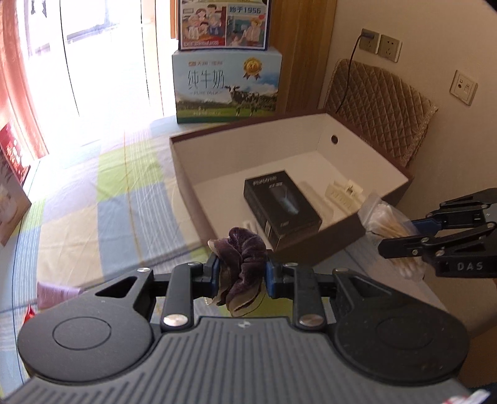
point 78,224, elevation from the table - 0.000 metres.
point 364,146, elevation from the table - 0.100 metres.
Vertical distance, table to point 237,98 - 0.079 metres.
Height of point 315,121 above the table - 0.094 metres.
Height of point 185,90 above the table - 0.103 metres.
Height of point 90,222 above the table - 0.000 metres.
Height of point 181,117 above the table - 0.022 metres.
